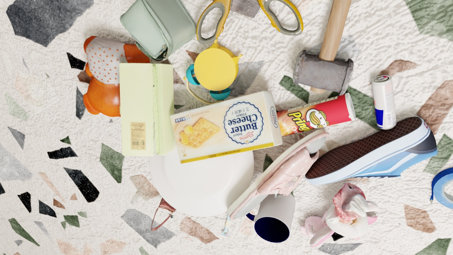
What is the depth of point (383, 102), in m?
0.558
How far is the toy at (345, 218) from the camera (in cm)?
65.7
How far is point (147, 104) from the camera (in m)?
0.624
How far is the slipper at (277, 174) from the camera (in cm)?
65.9
